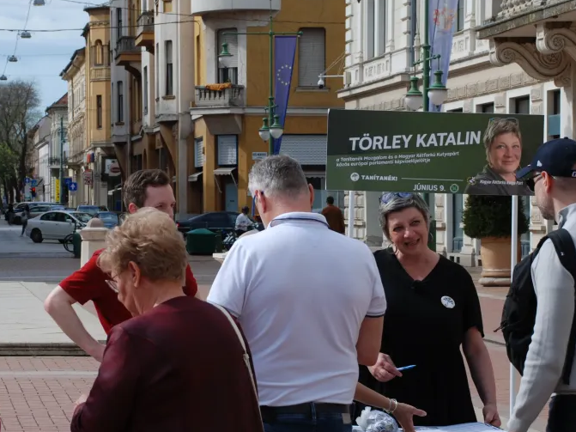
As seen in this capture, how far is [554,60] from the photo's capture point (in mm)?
24252

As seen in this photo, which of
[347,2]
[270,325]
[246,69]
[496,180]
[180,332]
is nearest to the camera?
[180,332]

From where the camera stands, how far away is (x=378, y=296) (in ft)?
14.5

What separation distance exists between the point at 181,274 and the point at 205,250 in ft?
120

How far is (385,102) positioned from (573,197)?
100.0 ft

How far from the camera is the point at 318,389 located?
4.16m

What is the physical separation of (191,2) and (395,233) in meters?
45.5

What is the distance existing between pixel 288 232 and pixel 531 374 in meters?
0.94

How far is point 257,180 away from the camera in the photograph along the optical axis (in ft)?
14.7

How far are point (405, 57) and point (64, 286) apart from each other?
28487mm

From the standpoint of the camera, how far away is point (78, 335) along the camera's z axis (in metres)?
4.76

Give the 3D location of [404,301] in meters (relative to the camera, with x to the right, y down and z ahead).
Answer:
(0.49, 0.36, 5.28)

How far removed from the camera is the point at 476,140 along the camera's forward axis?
363 inches

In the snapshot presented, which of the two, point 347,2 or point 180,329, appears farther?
point 347,2

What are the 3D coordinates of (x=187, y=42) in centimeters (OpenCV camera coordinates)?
(-428, -740, 5287)

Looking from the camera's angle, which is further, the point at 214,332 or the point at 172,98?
the point at 172,98

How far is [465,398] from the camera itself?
5.35 meters

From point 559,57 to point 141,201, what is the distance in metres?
19.9

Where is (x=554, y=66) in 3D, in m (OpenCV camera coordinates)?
(5.17, -2.90, 24.33)

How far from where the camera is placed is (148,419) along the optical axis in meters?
3.23

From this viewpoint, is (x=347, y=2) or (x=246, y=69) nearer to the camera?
(x=347, y=2)

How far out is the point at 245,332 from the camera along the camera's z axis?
13.7 feet

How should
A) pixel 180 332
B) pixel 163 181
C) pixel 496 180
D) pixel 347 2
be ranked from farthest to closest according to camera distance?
pixel 347 2 > pixel 496 180 > pixel 163 181 > pixel 180 332
